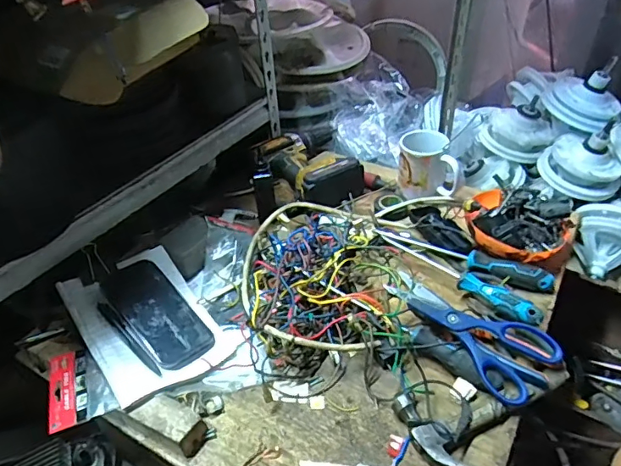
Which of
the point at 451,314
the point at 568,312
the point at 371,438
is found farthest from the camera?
the point at 568,312

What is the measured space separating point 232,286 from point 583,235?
2.060ft

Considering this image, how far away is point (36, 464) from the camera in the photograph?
0.675 meters

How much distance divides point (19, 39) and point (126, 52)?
15.1cm

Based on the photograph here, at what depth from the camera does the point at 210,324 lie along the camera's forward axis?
0.644 metres

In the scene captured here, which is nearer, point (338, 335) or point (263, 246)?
point (338, 335)

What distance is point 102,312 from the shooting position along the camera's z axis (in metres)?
0.611

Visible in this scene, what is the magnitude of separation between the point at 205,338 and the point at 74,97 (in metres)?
0.347

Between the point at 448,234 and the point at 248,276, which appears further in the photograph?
the point at 448,234

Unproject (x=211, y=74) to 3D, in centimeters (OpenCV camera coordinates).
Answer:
(-18.3, -29.0, 88.5)

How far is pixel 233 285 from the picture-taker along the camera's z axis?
691mm

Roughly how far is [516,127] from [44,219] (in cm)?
87.4

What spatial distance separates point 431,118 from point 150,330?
737 mm

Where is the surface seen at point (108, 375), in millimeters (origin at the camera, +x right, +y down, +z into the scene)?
(-238, 168, 554)

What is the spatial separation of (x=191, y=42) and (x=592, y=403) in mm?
857

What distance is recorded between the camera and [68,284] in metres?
0.637

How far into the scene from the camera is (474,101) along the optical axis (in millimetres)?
1471

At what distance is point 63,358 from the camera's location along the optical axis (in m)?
0.586

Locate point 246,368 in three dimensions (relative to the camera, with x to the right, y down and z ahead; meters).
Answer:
(-0.082, 0.174, 0.605)

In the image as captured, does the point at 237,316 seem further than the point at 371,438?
Yes

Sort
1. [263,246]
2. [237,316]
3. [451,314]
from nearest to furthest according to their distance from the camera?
[451,314] < [237,316] < [263,246]

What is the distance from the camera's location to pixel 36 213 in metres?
0.679

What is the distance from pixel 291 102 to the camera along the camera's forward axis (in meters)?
1.101
